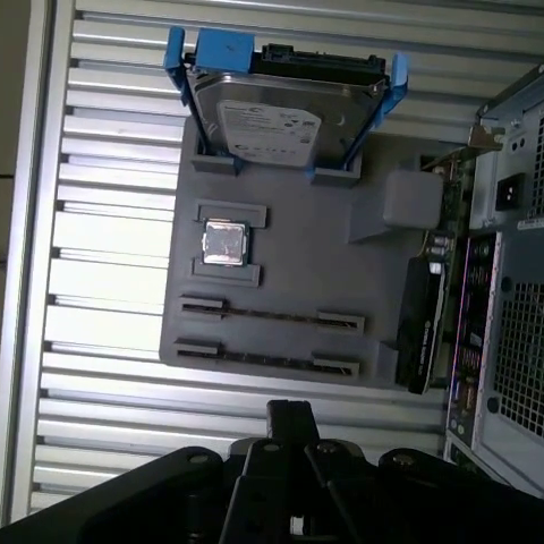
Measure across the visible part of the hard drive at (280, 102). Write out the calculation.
Real size ≈ 11.2 cm
Opposite edges: (178, 88), (383, 116)
Size in the image = √((383 - 178)² + (116 - 88)²) = 207 px
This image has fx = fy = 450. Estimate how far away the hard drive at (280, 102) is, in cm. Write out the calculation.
Depth = focal length · real size / size in the image = 450 · 11.2 / 207 = 24.3 cm
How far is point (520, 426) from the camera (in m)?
0.269
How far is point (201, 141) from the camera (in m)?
0.329
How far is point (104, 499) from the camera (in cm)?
8.8
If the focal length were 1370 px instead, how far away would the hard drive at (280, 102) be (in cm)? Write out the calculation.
Depth = focal length · real size / size in the image = 1370 · 11.2 / 207 = 74.1 cm
